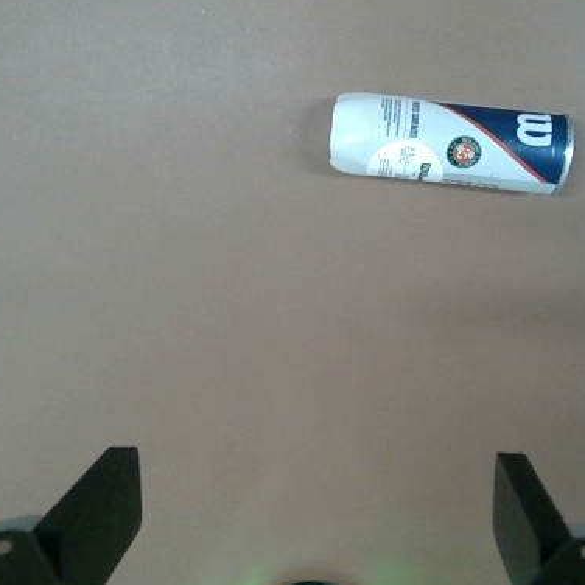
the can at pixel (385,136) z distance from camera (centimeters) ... 53.0
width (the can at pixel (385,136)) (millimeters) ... 69
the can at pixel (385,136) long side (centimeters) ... 21.1
